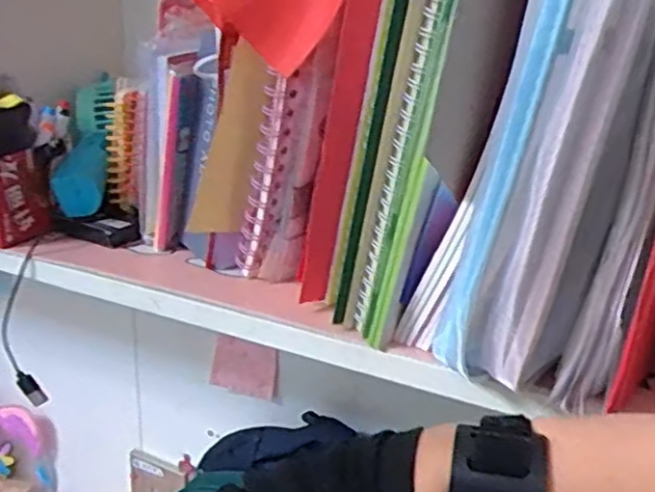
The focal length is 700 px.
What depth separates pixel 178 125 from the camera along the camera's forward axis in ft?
1.71

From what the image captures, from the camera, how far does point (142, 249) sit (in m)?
0.58

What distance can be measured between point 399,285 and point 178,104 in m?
0.22

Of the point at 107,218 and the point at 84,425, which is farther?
the point at 84,425

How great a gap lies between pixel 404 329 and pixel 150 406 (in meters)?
0.52

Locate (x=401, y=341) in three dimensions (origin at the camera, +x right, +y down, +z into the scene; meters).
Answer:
(0.043, 0.056, 0.414)

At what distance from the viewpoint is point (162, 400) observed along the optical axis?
2.739 feet

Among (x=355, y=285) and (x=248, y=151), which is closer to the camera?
(x=355, y=285)

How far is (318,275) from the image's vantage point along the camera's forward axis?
0.46 metres

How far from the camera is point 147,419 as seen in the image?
84.3 cm

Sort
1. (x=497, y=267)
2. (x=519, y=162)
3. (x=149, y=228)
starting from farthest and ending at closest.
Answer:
1. (x=149, y=228)
2. (x=497, y=267)
3. (x=519, y=162)

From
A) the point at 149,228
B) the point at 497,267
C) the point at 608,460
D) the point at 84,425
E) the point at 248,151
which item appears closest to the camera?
the point at 608,460

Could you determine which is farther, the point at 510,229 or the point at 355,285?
the point at 355,285

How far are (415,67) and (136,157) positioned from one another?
29.1 cm

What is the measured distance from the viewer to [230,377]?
740mm

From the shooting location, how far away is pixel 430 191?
14.38 inches

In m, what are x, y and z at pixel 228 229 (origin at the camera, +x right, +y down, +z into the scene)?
(-0.071, -0.012, 0.507)

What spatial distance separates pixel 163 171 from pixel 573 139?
0.34 metres

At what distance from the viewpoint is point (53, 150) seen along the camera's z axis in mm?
593

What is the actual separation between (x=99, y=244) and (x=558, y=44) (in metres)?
0.42

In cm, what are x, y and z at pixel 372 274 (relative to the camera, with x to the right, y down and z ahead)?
(2.6, 1.7, 41.4)

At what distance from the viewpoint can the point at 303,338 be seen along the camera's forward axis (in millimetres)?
437

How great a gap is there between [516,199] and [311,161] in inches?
7.14
